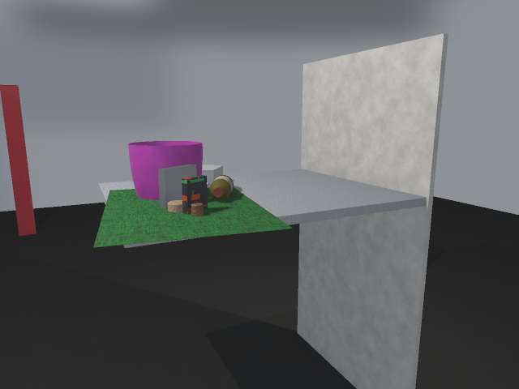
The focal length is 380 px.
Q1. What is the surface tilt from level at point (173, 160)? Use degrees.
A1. 88

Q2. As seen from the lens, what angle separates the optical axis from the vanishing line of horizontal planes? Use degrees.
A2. 12

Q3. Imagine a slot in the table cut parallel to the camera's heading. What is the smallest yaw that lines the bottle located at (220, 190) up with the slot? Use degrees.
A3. 2

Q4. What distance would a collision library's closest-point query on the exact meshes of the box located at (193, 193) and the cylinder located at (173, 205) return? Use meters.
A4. 0.008

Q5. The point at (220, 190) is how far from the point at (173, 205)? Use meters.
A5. 0.164

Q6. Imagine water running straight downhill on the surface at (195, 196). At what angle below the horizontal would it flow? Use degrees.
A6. 90

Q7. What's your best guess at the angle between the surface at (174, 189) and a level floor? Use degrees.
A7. 90

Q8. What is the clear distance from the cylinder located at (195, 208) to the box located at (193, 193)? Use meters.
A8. 0.007

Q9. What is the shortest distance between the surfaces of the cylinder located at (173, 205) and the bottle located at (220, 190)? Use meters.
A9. 0.097

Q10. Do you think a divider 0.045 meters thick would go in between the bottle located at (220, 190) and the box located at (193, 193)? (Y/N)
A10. Y

